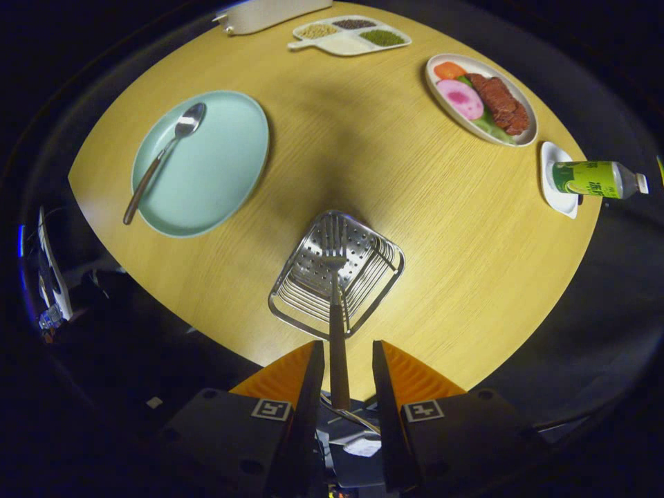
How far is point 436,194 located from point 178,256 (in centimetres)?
35.4

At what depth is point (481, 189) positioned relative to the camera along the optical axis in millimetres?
247

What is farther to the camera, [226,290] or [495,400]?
[226,290]

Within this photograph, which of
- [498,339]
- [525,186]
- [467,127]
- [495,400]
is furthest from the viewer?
[498,339]

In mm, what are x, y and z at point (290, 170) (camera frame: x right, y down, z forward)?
(-49, -105, 247)

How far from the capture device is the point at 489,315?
279 mm

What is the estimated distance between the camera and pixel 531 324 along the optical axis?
11.30 inches

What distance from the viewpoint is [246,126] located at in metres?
0.223

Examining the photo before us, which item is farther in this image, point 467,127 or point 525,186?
point 525,186

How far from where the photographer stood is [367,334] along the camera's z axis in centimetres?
28.3

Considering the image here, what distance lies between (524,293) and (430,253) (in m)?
0.216

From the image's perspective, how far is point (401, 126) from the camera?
23.6 centimetres

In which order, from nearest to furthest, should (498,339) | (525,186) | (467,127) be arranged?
1. (467,127)
2. (525,186)
3. (498,339)

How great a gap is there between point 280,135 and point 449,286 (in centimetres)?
31.0

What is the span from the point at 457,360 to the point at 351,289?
24.8cm

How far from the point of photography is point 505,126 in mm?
189

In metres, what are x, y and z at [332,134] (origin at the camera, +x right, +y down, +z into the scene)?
(-0.003, -0.156, 0.238)

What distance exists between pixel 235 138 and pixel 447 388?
324mm

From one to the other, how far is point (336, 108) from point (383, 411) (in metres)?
0.321

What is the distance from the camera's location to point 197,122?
0.705ft

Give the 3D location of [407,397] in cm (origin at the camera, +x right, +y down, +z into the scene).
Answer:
(3.0, 7.2, 7.2)

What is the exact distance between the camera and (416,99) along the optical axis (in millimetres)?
224

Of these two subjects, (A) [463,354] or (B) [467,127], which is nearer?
(B) [467,127]
